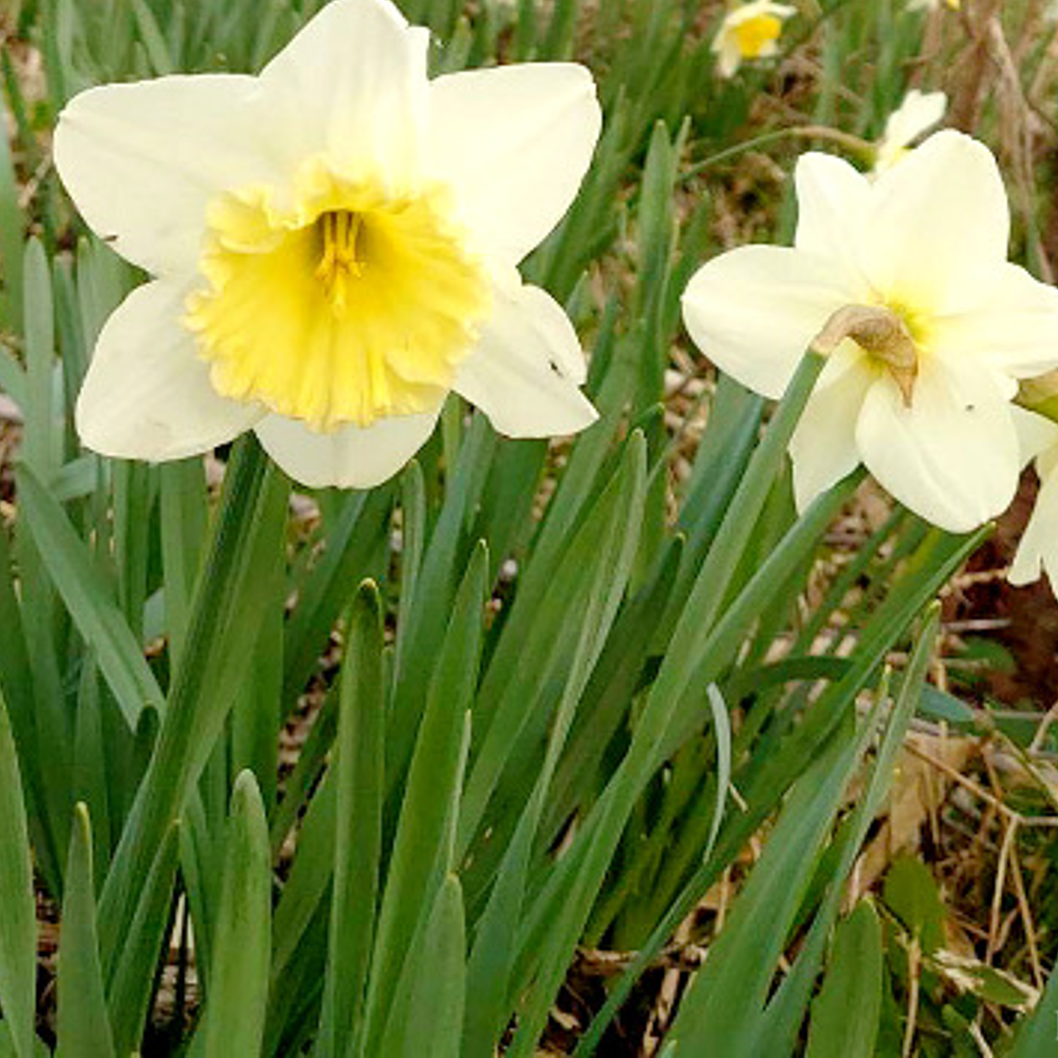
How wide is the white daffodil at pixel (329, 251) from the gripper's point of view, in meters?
0.084
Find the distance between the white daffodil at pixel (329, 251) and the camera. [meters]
0.455
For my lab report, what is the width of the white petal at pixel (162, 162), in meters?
0.032
